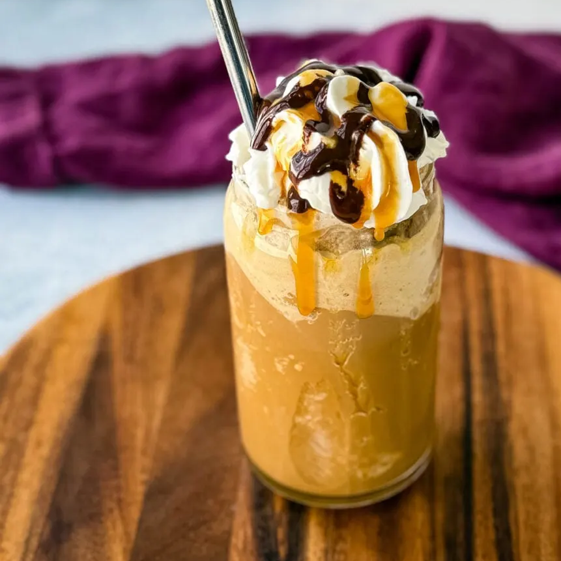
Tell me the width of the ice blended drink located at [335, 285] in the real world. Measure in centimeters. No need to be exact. 8 cm
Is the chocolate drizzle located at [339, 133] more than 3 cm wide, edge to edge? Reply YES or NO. YES
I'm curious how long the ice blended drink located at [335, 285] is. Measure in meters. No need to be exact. 0.16 m
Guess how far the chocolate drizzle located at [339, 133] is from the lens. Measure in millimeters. 432 mm
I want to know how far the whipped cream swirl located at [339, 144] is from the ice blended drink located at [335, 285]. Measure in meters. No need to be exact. 0.05 m
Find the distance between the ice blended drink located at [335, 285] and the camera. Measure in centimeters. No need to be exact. 45 cm
